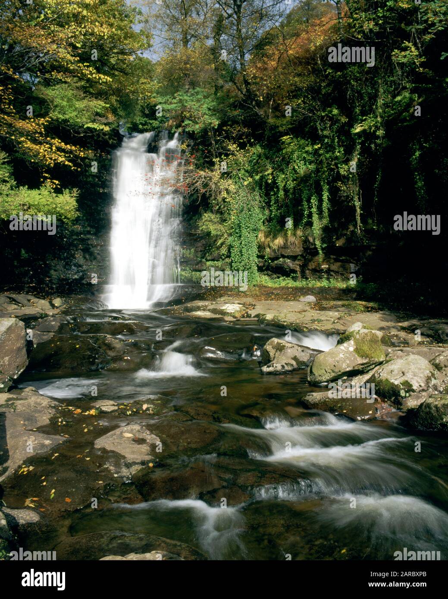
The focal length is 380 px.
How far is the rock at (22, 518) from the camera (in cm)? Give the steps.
Opposite edges: (0, 512), (40, 516)
Real span ≈ 39.7 cm
Apparent span = √((40 − 0)² + (516 − 512)²) = 40 px
Depth = focal length × real span / apparent span = 380 × 39.7 / 40 = 377.2 cm
